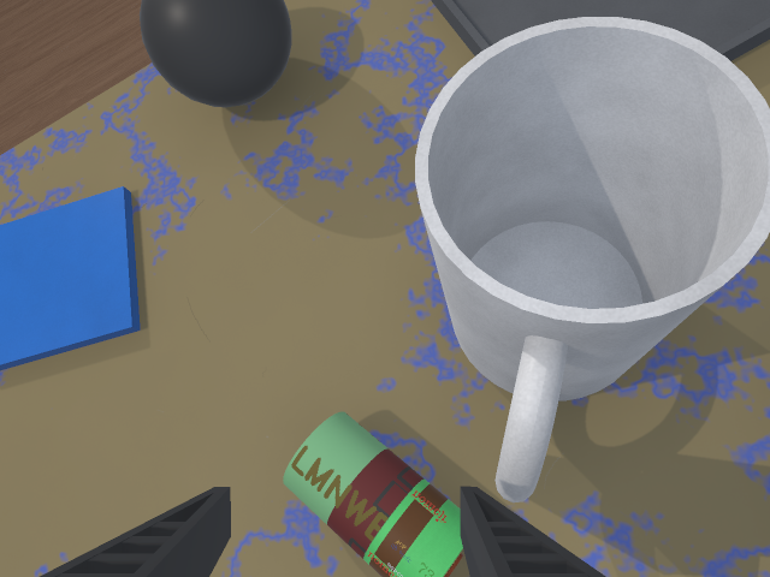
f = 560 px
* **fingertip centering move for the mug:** Right 8 cm and up 8 cm
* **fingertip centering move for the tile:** Left 14 cm and up 5 cm
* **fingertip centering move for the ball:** Left 6 cm and up 15 cm
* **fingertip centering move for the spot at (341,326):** Left 1 cm and up 3 cm
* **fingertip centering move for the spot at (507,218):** Right 6 cm and up 8 cm
